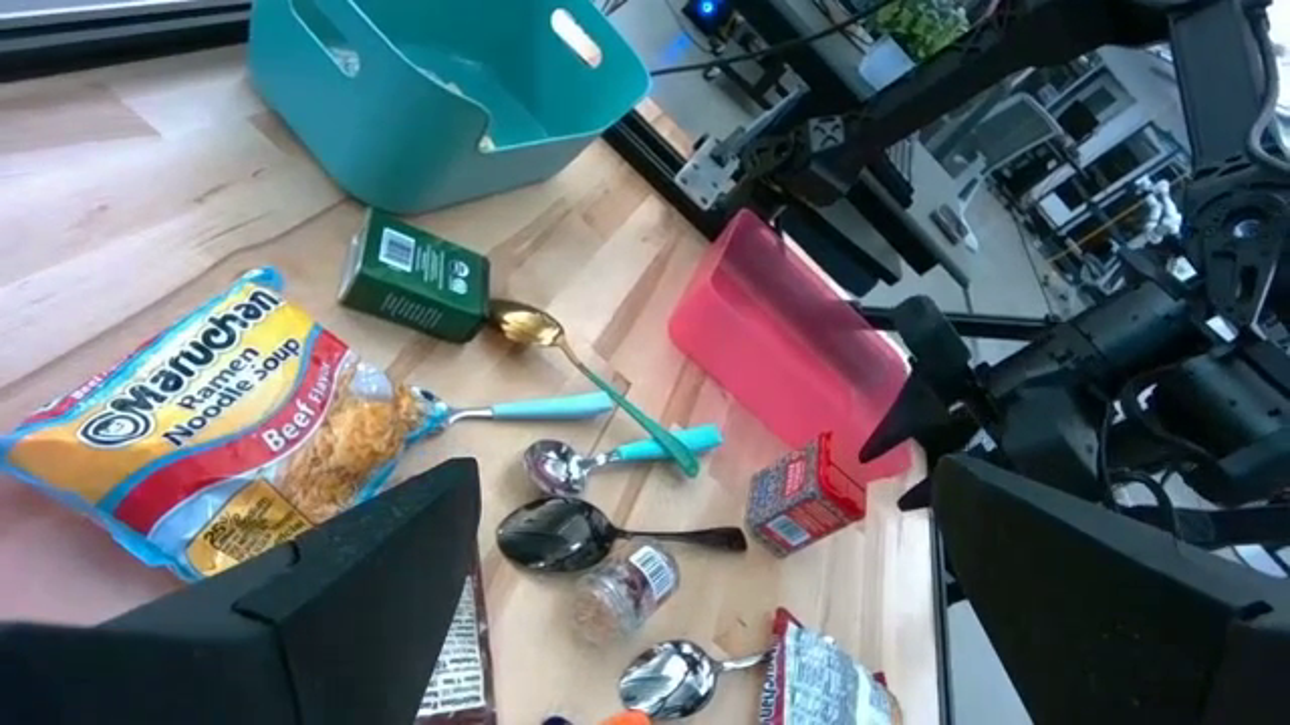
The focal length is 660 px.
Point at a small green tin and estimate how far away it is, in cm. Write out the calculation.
Location: (412, 280)
Endpoints: (349, 254), (489, 301)
Size in pixels = √((489 − 349)² + (301 − 254)²) = 148 px
True size ≈ 8.4 cm
Depth = focal length × true size ÷ size in pixels = 660 × 8.4 ÷ 148 = 37.5 cm
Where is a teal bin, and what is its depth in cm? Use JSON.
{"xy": [436, 91], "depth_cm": 35.1}
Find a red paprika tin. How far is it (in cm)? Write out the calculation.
Location: (809, 494)
Endpoints: (779, 459), (822, 537)
Size in pixels = √((822 − 779)² + (537 − 459)²) = 89 px
True size ≈ 6.8 cm
Depth = focal length × true size ÷ size in pixels = 660 × 6.8 ÷ 89 = 50.4 cm
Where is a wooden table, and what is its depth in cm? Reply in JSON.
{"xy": [121, 262], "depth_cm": 31.2}
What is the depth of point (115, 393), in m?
0.256
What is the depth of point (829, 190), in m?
0.645
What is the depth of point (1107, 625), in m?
0.072
